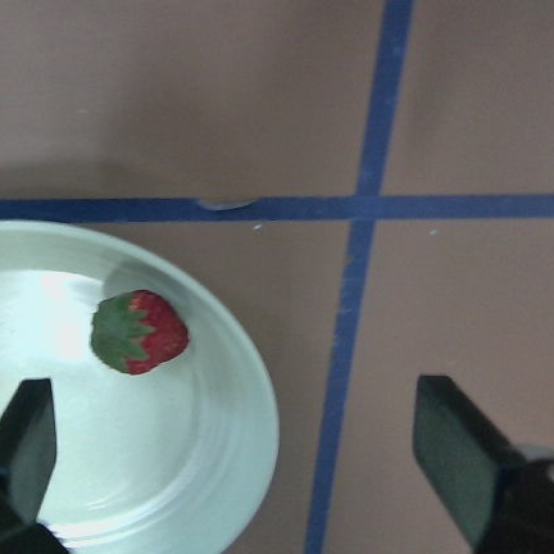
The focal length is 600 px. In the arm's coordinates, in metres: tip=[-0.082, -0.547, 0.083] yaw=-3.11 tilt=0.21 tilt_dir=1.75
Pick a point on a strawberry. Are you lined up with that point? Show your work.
Strawberry: pixel (137, 330)
Going straight down, the gripper lands at: (216, 258)
Error right in the image ≈ -0.029 m
Error up in the image ≈ -0.014 m
Image right, in the arm's axes = (cos(yaw), sin(yaw)) = (cos(-3.11), sin(-3.11)) = (-1.000, -0.032)
Image up, in the arm's axes = (-sin(yaw), cos(yaw)) = (0.032, -1.000)
Move = error right × image right + error up × image up = -0.029 × (-1.000, -0.032) + (-0.014) × (0.032, -1.000) = (0.029, 0.015) m
New position = tip + move = (-0.082, -0.547) + (0.029, 0.015) = (-0.053, -0.532) m
Distance to move = √(0.029² + 0.015²) = 0.033 m
Lined up (within 0.02 m)? 0.033 ≥ 0.02, so no
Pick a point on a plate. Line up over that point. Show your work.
Plate: pixel (167, 450)
Going straight down, the gripper lands at: (216, 258)
Error right in the image ≈ -0.022 m
Error up in the image ≈ -0.091 m
Image right, in the arm's axes = (cos(yaw), sin(yaw)) = (cos(-3.11), sin(-3.11)) = (-1.000, -0.032)
Image up, in the arm's axes = (-sin(yaw), cos(yaw)) = (0.032, -1.000)
Move = error right × image right + error up × image up = -0.022 × (-1.000, -0.032) + (-0.091) × (0.032, -1.000) = (0.019, 0.092) m
New position = tip + move = (-0.082, -0.547) + (0.019, 0.092) = (-0.063, -0.455) m
Distance to move = √(0.019² + 0.092²) = 0.094 m
Lined up already (within 0.02 m)? 0.094 ≥ 0.02, so no
